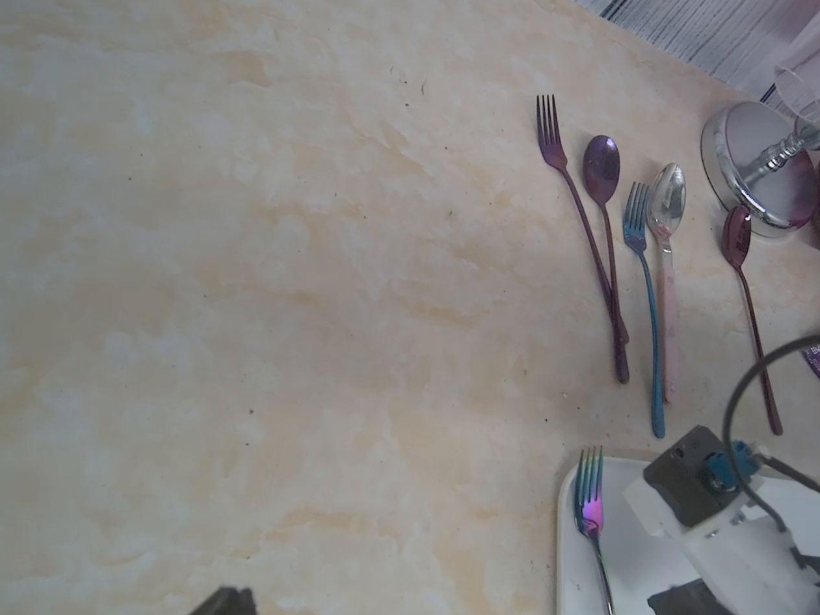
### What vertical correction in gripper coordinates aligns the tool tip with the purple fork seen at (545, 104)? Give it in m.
Up by 0.088 m.

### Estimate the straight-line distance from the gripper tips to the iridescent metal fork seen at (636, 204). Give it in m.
0.383 m.

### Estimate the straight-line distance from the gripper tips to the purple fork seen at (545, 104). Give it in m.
0.386 m.

